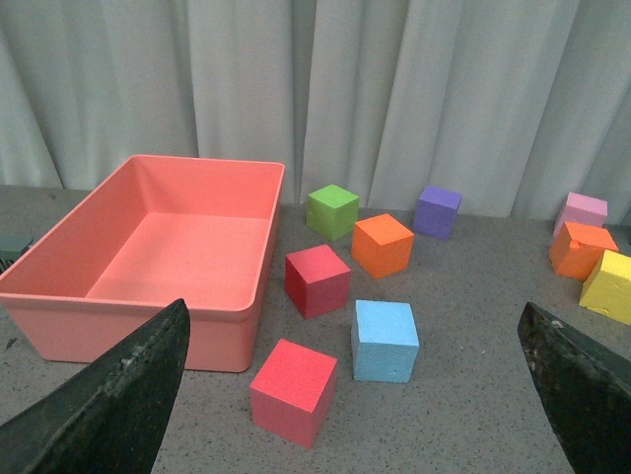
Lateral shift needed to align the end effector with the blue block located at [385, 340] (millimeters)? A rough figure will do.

I'd say 60 mm to the right.

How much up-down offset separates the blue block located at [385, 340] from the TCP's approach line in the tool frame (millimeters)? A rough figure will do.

Offset is 205 mm down.

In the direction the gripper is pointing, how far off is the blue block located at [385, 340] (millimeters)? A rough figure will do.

Approx. 207 mm.

